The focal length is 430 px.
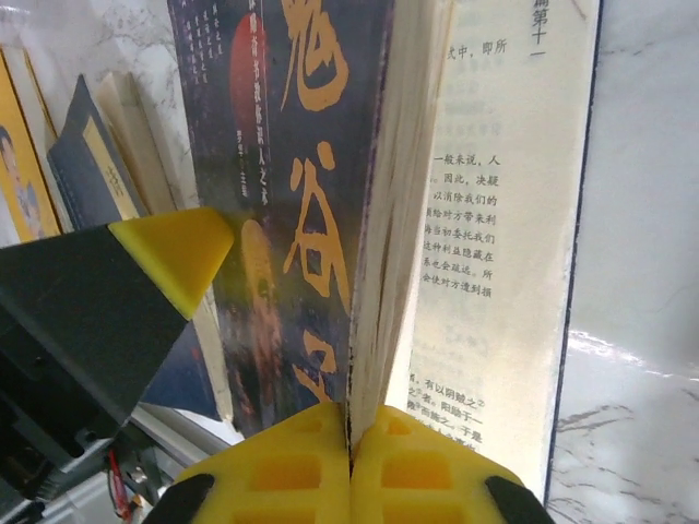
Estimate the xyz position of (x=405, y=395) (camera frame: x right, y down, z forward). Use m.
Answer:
(0.020, 0.047, 0.153)

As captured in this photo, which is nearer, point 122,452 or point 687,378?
point 687,378

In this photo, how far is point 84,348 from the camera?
0.382 ft

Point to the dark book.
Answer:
(296, 218)

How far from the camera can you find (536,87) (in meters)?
0.10

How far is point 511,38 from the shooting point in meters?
0.10

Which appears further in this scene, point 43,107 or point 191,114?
point 43,107

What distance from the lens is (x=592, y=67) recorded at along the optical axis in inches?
3.65

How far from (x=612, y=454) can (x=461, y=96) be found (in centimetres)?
10.2

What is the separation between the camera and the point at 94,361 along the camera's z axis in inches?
4.63

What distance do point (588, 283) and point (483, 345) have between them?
0.04 m

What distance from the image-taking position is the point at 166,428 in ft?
1.06

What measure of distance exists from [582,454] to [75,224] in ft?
1.04

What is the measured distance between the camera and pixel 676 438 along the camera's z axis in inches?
3.98

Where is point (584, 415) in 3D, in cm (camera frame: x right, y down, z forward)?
(6.3, 4.0, 11.4)

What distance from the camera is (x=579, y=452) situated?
11.7 cm

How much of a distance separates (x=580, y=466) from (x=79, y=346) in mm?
142

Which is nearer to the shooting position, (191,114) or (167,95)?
(191,114)
